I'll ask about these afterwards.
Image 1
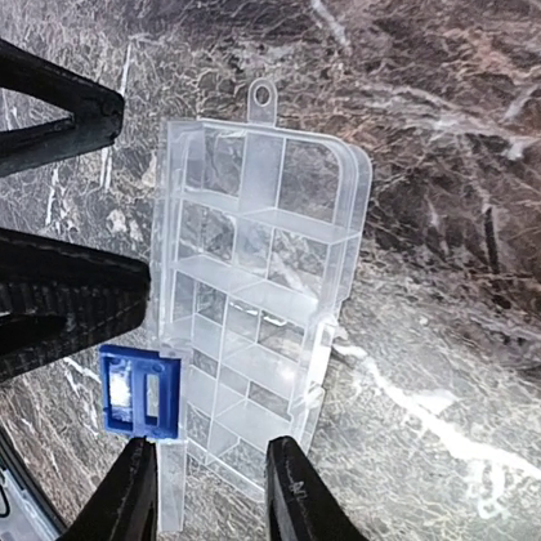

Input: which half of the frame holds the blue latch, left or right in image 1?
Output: left
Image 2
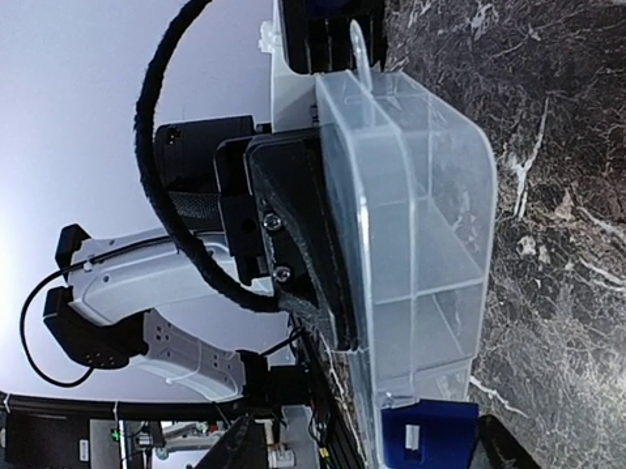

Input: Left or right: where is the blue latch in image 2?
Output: right
